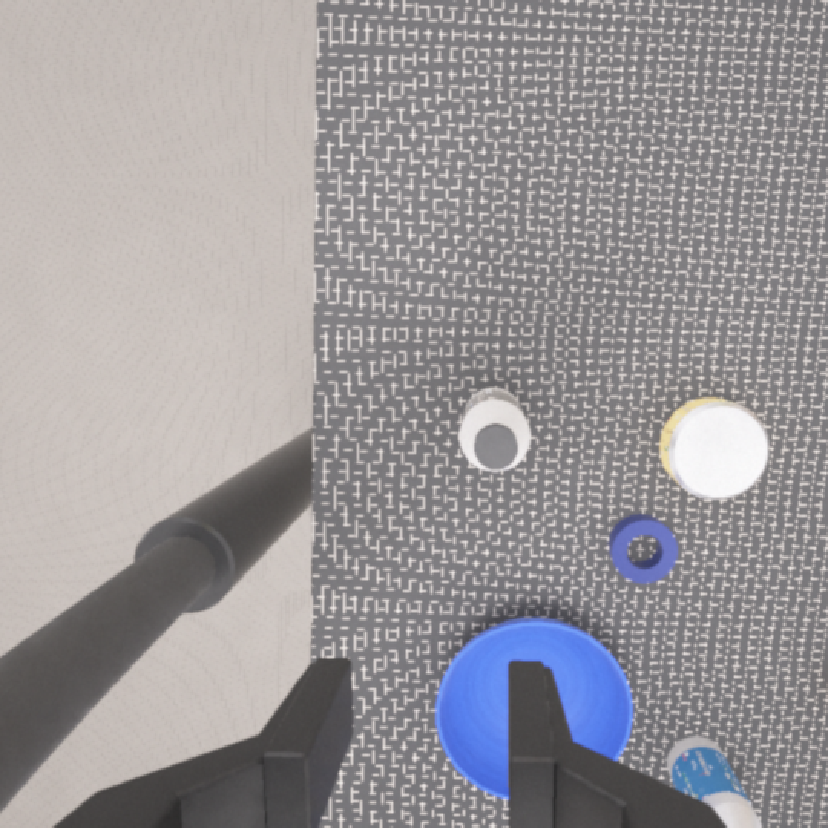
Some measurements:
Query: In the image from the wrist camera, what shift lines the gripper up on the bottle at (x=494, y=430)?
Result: right: 10mm, then up: 11mm
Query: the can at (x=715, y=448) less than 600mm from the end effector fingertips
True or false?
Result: true
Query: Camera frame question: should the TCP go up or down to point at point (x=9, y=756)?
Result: down
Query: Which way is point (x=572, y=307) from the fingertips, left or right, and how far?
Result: right: 76mm
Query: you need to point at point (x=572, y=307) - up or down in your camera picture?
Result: up
